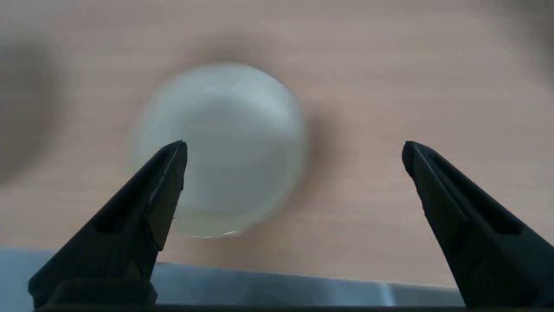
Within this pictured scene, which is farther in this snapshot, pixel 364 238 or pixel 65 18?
pixel 65 18

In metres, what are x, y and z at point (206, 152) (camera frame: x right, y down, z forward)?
(-0.061, -0.002, 0.246)

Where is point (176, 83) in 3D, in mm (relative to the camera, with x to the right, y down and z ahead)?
(-86, -61, 243)

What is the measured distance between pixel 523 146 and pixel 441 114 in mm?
60

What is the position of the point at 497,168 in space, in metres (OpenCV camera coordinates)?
(0.163, 0.010, 0.207)

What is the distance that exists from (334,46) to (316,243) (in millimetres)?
176

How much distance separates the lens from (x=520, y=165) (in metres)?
0.205

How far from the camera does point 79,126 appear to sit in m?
0.278

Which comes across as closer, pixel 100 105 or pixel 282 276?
pixel 282 276

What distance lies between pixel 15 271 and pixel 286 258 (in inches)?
9.50

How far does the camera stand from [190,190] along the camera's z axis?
236 millimetres

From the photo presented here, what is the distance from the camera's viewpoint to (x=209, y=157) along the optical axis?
24.5 centimetres

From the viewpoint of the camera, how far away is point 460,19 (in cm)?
24.9

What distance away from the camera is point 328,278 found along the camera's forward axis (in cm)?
20.4

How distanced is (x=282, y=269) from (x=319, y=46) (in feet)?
0.649

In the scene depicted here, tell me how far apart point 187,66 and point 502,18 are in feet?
0.941

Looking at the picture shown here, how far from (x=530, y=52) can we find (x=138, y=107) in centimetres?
34.5

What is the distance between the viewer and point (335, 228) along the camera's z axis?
212mm

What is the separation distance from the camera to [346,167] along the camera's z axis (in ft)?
0.741

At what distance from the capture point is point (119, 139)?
0.266 metres

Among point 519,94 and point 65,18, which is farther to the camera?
point 65,18
